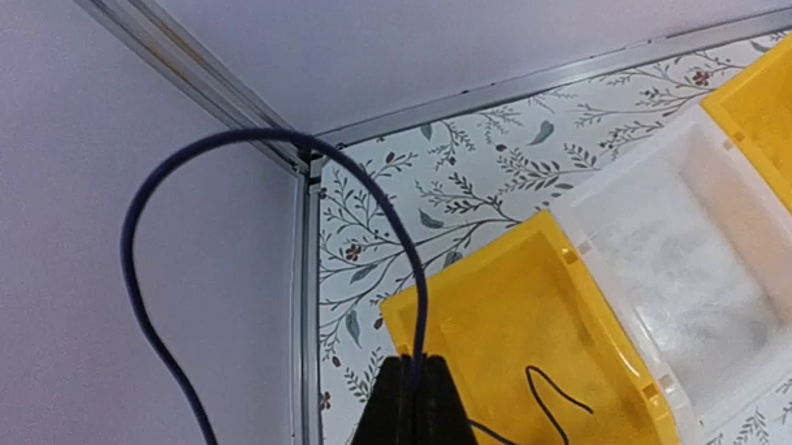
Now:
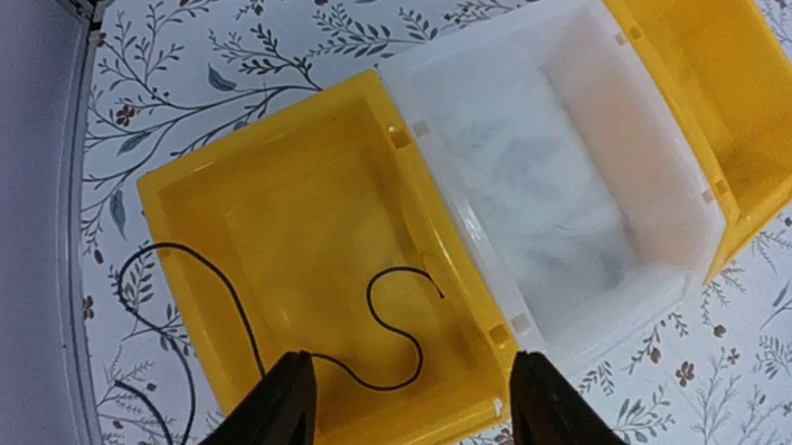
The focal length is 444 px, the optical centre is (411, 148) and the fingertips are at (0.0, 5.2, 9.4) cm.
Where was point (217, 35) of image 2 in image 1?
[422, 185]
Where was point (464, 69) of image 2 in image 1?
[617, 193]
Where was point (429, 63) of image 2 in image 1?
[586, 197]
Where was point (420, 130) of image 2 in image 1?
[584, 249]
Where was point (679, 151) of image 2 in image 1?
[786, 226]
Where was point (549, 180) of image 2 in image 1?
[697, 266]
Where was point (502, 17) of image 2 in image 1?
[640, 145]
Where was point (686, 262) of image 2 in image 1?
out of view
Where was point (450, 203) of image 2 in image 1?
[611, 301]
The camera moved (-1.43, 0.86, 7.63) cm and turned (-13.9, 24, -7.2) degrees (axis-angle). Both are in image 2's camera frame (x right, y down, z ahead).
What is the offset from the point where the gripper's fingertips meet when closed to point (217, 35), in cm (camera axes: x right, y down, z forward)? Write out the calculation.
Same point in image 1: (422, 185)
Lens distortion: too large to triangulate
Depth by eye ≈ 27.6 cm
Right of the camera ≈ -13.2 cm
Down from the camera ≈ -7.7 cm
Offset = (right, down, depth) - fingertips = (-13.2, -7.7, 27.6) - (0.0, 5.2, 9.4) = (-13.2, -12.9, 18.2) cm
Would closing now pinch that exact spot? no
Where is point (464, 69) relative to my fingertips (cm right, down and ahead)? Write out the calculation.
Same point in image 1: (617, 193)
Lens distortion: too large to triangulate
Depth by eye ≈ 21.3 cm
Right of the camera = (x - centre x) * depth / focal length = (464 - 411) * 21.3 / 444 = 2.5 cm
Down from the camera = (y - centre y) * depth / focal length = (69 - 148) * 21.3 / 444 = -3.8 cm
Offset = (right, down, depth) - fingertips = (2.5, -3.8, 21.3) - (0.0, 5.2, 9.4) = (2.5, -9.0, 11.9) cm
Would closing now pinch that exact spot? no
